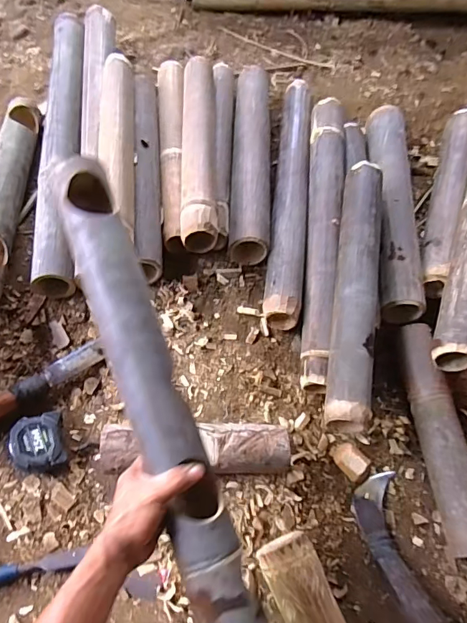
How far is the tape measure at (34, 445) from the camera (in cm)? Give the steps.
Edges: (44, 412), (44, 473)
Actual size ≈ 9.2 cm
Size in pixels = 473 − 412 = 61 px
Focal length ≈ 440 px
Distance = focal length × actual size / size in pixels = 440 × 9.2 / 61 = 66.4 cm
